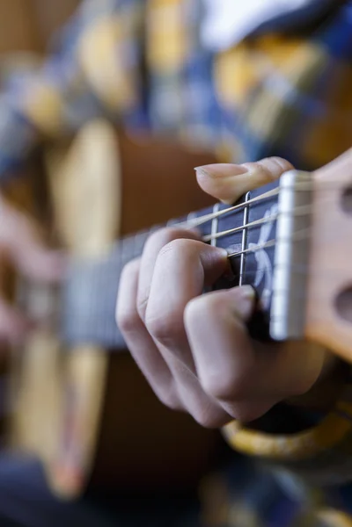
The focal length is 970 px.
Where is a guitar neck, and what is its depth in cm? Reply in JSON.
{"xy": [214, 229], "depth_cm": 39.3}
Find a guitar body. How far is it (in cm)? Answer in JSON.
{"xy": [92, 379], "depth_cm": 64.5}
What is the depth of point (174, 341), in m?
0.36
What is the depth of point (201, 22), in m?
0.70
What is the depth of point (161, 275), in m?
0.37
